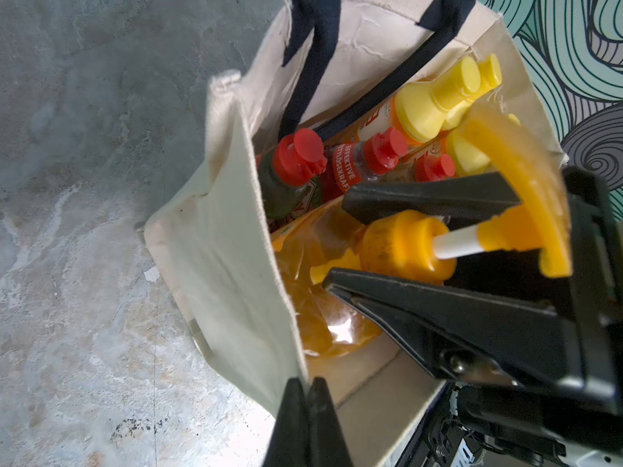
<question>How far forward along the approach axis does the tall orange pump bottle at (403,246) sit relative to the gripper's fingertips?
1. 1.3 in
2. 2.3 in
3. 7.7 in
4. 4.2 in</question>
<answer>1</answer>
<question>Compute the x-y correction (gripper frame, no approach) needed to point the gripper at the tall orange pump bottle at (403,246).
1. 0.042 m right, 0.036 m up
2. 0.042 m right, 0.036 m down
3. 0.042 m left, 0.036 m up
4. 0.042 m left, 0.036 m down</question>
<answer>1</answer>
